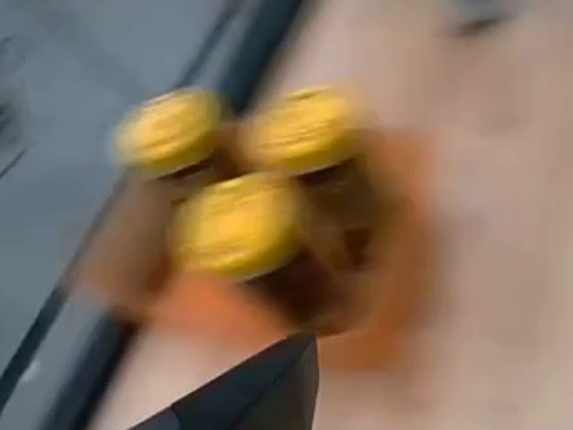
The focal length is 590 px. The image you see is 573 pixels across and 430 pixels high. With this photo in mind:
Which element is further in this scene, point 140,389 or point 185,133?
point 140,389

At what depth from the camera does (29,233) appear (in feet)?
6.40

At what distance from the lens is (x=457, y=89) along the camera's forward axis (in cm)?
40.0

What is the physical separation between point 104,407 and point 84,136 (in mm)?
1849

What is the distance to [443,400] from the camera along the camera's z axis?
0.940ft

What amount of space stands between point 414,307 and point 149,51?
2068 mm

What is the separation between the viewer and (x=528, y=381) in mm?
271

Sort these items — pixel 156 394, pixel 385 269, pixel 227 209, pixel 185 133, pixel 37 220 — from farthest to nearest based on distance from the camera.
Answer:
pixel 37 220 > pixel 156 394 > pixel 185 133 > pixel 385 269 > pixel 227 209

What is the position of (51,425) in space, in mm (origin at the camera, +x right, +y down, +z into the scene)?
(-135, 124, 367)

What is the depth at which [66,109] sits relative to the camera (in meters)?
2.24

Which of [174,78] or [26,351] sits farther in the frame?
[174,78]

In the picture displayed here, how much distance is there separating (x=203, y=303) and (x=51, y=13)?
259.1cm

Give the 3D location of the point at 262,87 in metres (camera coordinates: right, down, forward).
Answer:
(-0.017, -0.099, 0.487)

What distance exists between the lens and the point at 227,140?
35.0cm

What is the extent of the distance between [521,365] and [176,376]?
205mm

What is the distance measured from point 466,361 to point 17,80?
8.224 feet

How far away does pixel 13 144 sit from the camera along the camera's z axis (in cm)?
225.2

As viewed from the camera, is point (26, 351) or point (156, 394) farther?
point (26, 351)

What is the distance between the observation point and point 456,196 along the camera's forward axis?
1.156 feet

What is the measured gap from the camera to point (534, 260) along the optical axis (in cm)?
30.6

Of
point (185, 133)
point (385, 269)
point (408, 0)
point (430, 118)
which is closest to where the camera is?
point (385, 269)

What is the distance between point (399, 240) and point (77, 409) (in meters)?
0.22

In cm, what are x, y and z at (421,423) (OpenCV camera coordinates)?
(6.8, 10.6, 28.5)
